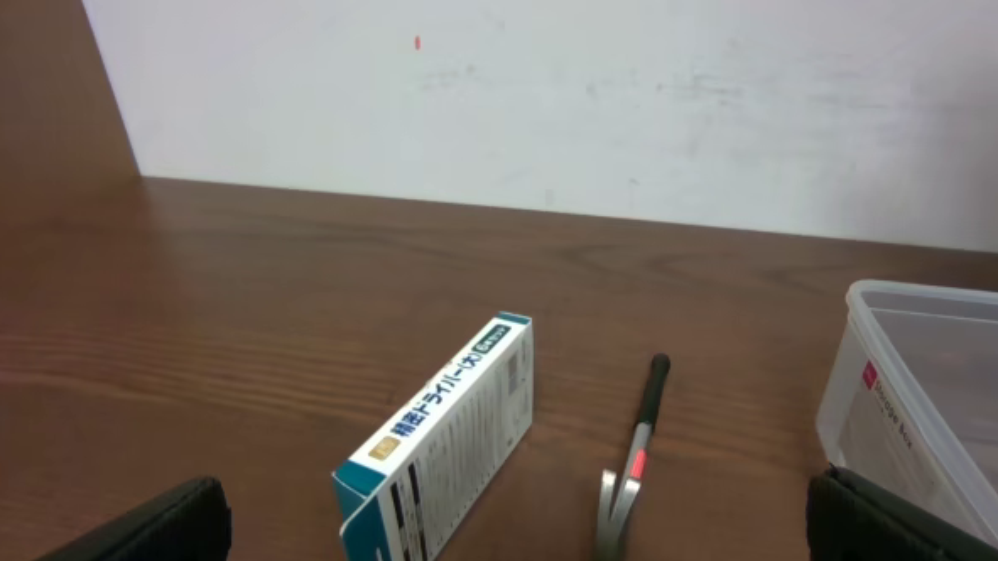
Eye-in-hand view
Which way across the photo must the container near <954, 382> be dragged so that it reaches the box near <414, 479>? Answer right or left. left
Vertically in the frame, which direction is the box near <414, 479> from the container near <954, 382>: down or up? down
